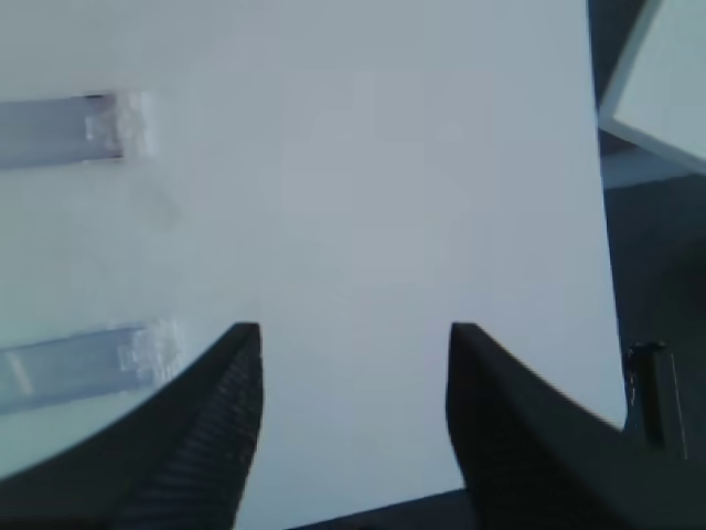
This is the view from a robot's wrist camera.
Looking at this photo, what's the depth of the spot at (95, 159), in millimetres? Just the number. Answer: 289
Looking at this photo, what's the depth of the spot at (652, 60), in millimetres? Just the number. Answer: 420
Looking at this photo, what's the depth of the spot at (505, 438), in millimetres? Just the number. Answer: 83
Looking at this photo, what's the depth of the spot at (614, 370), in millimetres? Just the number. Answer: 354
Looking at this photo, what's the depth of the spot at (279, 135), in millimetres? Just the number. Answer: 308
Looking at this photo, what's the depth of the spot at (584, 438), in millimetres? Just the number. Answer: 73
